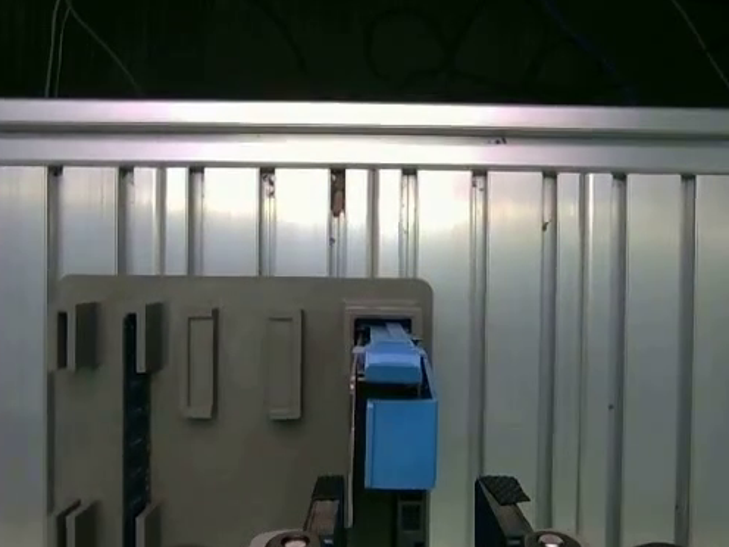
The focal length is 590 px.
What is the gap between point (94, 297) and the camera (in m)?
0.322

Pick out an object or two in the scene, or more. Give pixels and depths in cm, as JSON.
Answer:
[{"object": "disk", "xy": [397, 425], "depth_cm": 16.8}]

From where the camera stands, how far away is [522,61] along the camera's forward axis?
115.8 cm

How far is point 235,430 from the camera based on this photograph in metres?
0.321

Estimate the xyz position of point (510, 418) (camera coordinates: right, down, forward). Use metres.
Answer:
(0.083, 0.082, 0.330)

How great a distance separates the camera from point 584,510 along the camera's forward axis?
0.330 m

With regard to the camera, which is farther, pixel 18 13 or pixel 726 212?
pixel 18 13

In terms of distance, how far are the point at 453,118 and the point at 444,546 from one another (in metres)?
0.242

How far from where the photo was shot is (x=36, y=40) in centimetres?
117.9

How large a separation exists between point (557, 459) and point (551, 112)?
0.197 metres

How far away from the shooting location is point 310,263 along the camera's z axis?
329 mm

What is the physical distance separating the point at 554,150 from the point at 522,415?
0.151 meters

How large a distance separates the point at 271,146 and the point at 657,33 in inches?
44.31

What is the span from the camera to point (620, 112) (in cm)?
32.6

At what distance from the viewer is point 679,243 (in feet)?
1.080

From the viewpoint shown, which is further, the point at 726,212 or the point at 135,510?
the point at 726,212

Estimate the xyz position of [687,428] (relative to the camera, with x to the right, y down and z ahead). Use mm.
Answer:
(186, 90, 330)

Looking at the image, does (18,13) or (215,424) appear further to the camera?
(18,13)
